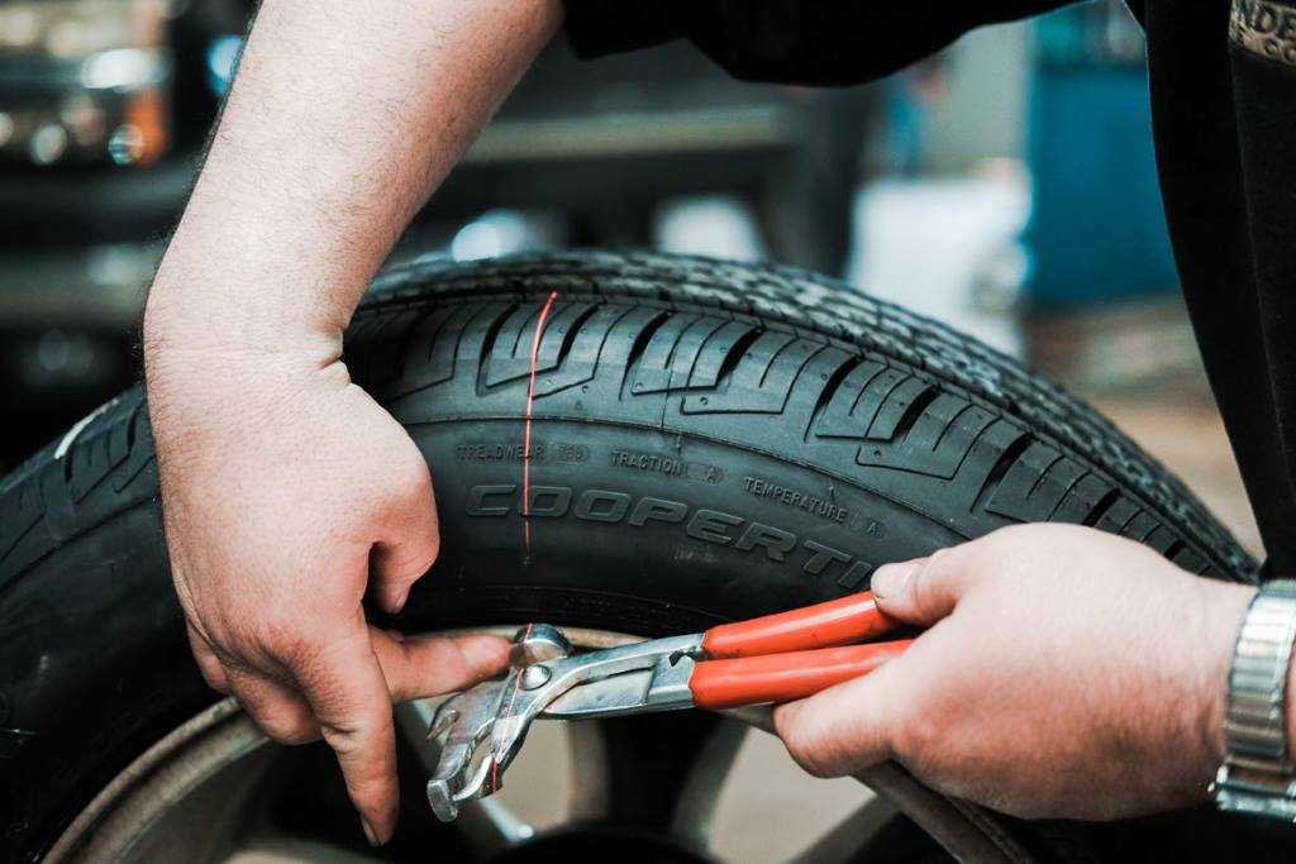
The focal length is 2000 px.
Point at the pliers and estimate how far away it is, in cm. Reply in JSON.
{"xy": [649, 682], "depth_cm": 70.9}
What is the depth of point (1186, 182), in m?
0.774
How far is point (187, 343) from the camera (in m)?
0.712
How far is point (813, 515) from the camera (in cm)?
74.5
